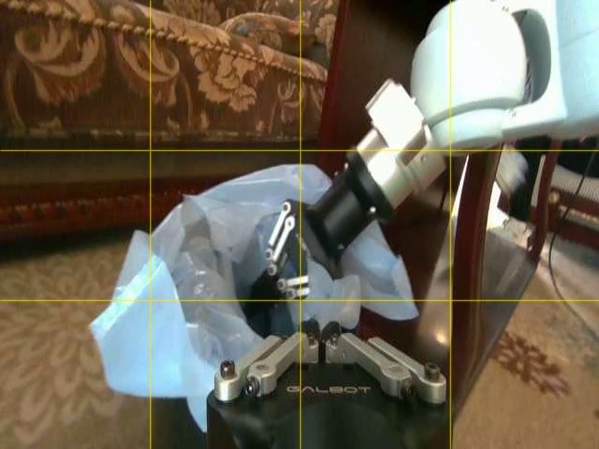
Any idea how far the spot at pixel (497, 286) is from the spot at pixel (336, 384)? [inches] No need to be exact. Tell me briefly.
45 inches
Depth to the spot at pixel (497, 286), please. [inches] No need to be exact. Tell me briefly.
Around 42 inches.
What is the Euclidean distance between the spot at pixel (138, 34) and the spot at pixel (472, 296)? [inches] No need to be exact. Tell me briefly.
Best guess: 31 inches.
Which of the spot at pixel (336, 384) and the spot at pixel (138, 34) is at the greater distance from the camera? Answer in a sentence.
The farther one is the spot at pixel (138, 34).
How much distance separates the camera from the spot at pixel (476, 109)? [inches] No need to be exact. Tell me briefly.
Roughly 11 inches.
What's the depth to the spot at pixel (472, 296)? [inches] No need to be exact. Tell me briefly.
Estimated at 22 inches.
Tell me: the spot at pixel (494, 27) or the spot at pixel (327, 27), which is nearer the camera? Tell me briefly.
Going with the spot at pixel (494, 27).
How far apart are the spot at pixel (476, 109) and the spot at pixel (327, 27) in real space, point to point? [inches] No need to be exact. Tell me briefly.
About 45 inches apart.
